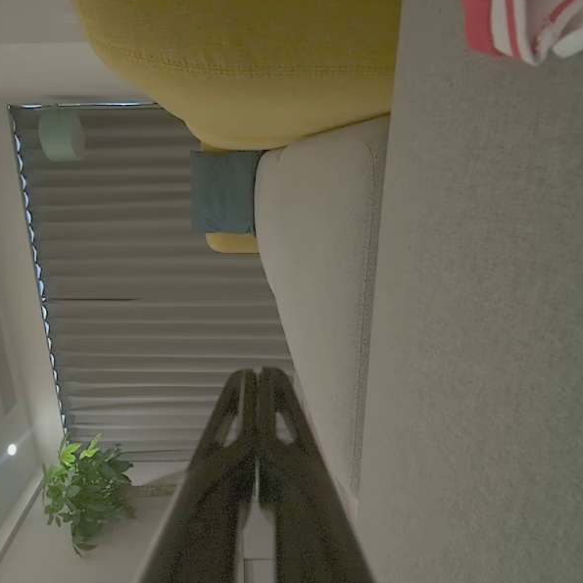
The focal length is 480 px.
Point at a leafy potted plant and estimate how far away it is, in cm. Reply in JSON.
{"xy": [87, 488], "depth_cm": 349.1}
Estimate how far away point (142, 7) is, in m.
0.452
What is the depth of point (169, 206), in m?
3.650
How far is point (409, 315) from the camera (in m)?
0.311
